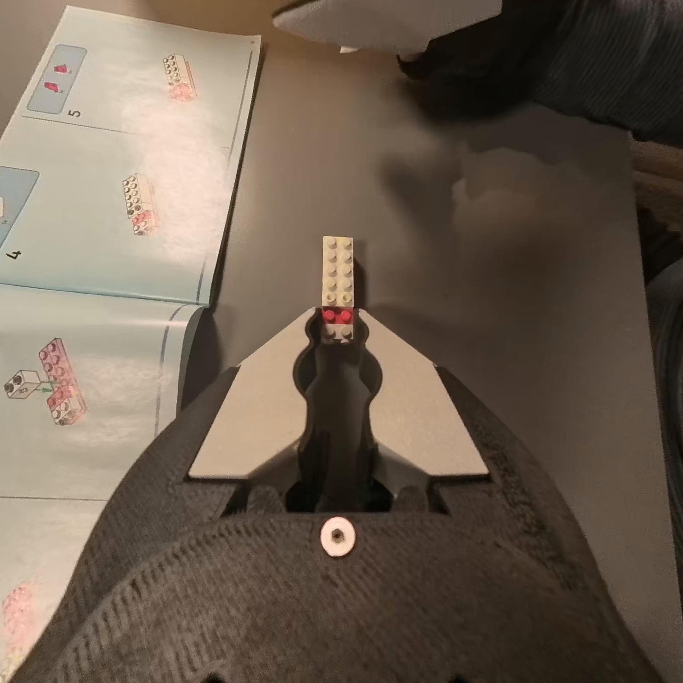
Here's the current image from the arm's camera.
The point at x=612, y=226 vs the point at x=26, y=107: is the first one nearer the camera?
Nope
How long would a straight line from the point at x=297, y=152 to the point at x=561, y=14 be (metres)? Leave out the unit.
0.18
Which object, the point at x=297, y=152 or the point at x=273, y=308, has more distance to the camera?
point at x=297, y=152
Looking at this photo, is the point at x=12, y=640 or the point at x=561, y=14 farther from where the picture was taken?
point at x=561, y=14
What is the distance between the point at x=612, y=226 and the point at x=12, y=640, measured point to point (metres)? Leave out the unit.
0.37
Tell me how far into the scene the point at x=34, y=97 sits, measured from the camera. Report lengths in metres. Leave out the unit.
0.17
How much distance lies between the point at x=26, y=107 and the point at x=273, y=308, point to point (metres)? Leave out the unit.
0.19
